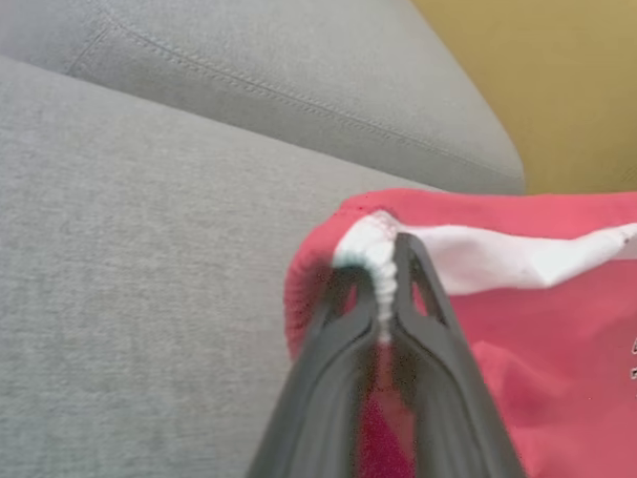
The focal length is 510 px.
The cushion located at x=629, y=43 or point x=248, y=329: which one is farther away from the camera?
cushion located at x=629, y=43
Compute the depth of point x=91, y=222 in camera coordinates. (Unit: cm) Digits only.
18.5
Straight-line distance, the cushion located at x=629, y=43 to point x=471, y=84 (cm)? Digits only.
21.8
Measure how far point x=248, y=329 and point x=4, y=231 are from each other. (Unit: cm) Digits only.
8.0
